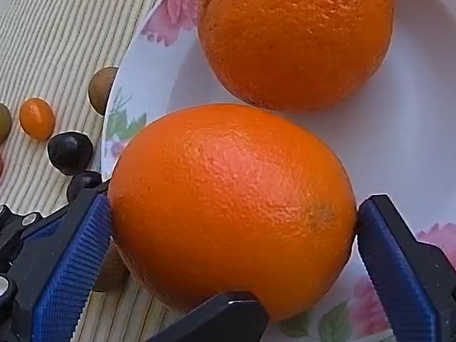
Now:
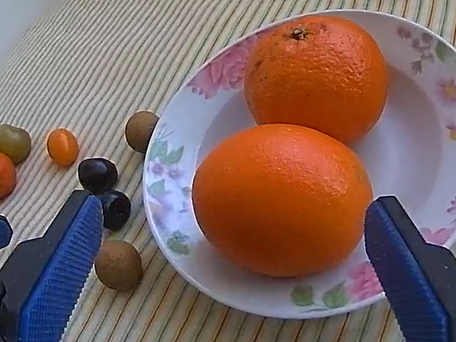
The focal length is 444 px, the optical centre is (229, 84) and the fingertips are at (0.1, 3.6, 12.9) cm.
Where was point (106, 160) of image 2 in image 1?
[78, 133]
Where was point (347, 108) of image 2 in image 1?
[332, 56]
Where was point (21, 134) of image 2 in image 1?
out of view
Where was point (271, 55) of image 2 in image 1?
out of view
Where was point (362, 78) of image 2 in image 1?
[350, 9]
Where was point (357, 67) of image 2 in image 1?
out of view
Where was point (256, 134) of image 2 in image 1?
[186, 125]
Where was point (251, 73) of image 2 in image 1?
[201, 17]
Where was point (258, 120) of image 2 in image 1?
[219, 81]
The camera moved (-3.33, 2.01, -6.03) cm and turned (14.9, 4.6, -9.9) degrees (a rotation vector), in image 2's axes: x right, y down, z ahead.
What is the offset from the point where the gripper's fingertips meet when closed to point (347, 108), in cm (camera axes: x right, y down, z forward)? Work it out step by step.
Match in image 1: (332, 56)
Lens distortion: small
Without the rotation = (332, 56) rotated by (-14.9, -4.6, 9.9) degrees = (290, 187)
Disparity in y = 187 − 108 = 79 px
Pixels from centre = 187 − 84 = 103 px
Depth = (focal length × move down − pixels from centre × move ahead) ÷ disparity = (444 × 2.01 − 103 × (-6.03)) ÷ 79 = (892.44 − (-621.09)) ÷ 79 = 1513.53 ÷ 79 = 19.2 cm
Right of the camera = (x − centre x) × depth ÷ focal length = (347 − 229) × 19.2 ÷ 444 = 5.1 cm
Down from the camera = (y − centre y) × depth ÷ focal length = (108 − 84) × 19.2 ÷ 444 = 1.0 cm
Offset = (right, down, depth) − fingertips = (5.1, 1.0, 19.2) − (0.1, 3.6, 12.9) = (5.0, -2.6, 6.3) cm
Between the fingers? no
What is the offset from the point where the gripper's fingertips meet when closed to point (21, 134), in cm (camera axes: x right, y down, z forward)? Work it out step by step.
Match in image 1: out of view, so can't triangulate
Depth ≈ 32.9 cm
Right of the camera ≈ -16.7 cm
Down from the camera ≈ 4.0 cm
Offset = (right, down, depth) − fingertips = (-16.7, 4.0, 32.9) − (0.1, 3.6, 12.9) = (-16.8, 0.4, 20.0) cm
Between the fingers? no
